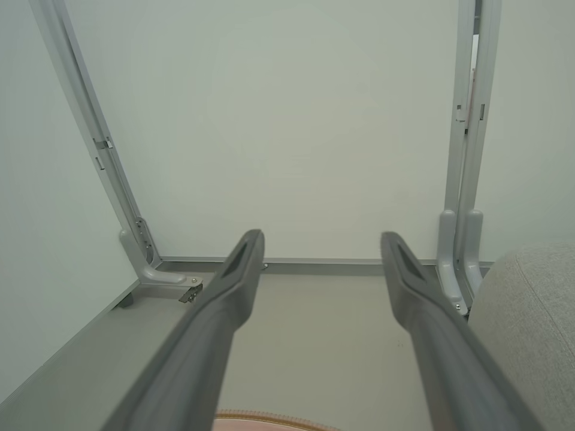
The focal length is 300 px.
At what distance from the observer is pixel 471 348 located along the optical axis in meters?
0.063

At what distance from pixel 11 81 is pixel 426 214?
100.9cm

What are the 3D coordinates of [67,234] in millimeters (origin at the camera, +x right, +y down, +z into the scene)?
(-539, 46, 747)

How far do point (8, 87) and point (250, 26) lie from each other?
53.1 cm

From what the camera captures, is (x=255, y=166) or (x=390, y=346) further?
(x=255, y=166)

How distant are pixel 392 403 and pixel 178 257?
808 millimetres

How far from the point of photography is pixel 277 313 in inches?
33.02

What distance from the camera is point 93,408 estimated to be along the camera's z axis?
26.58 inches

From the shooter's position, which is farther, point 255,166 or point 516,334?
point 255,166

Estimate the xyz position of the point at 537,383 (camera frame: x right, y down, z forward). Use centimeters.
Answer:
(25.5, 17.2, 27.1)

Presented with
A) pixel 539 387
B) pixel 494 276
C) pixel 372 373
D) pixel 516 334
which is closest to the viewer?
pixel 539 387

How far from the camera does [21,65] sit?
2.126 ft

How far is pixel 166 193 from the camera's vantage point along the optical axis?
949 millimetres

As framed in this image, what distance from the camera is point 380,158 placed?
2.413 feet

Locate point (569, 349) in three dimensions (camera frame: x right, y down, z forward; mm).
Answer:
(279, 133, 260)

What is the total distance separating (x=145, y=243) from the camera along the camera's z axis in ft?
3.368

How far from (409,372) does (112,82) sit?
1.050 m

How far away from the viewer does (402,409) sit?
544 millimetres

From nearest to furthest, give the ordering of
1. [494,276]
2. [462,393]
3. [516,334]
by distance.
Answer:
[462,393], [516,334], [494,276]

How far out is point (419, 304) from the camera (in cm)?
7.8

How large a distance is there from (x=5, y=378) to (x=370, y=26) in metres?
1.071

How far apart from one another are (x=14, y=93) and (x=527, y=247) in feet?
3.345
